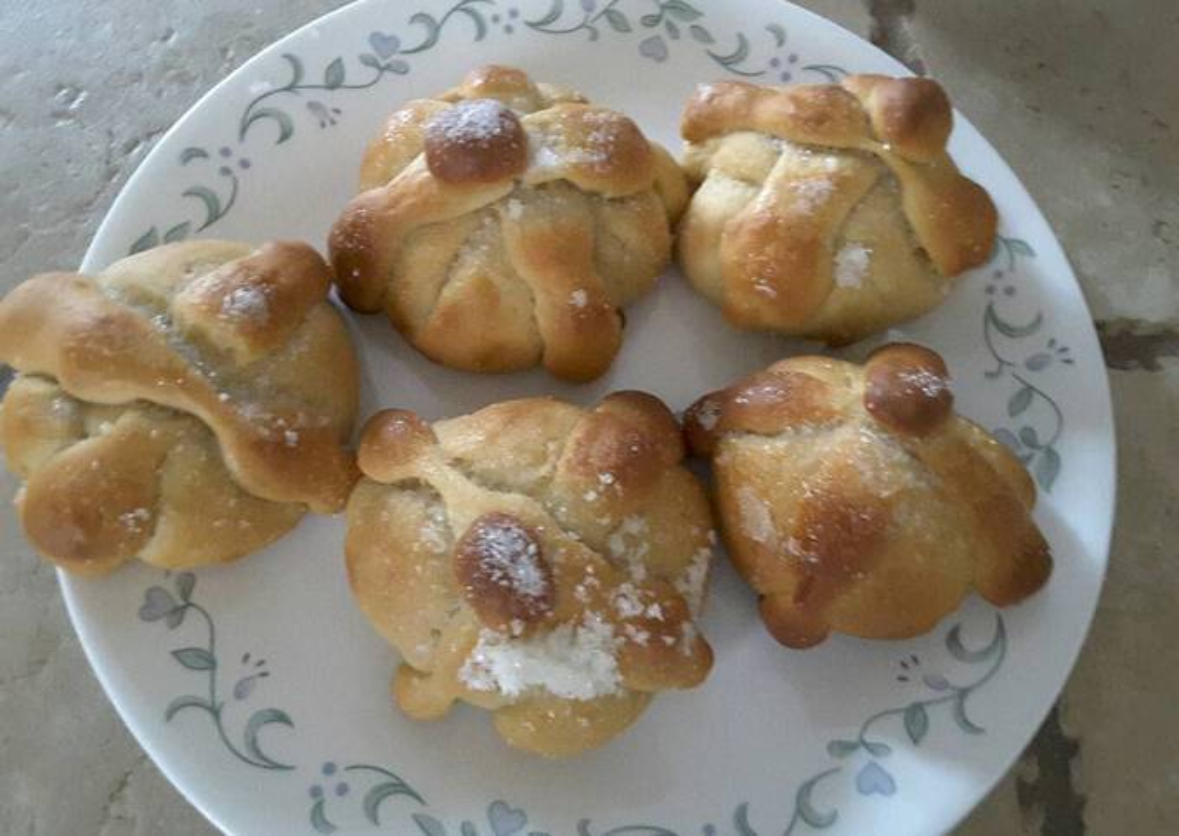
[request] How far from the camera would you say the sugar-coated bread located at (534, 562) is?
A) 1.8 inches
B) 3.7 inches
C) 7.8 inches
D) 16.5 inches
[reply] D)
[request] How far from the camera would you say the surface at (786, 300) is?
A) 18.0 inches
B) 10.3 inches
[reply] A)
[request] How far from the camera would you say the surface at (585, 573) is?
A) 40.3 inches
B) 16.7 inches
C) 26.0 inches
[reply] B)
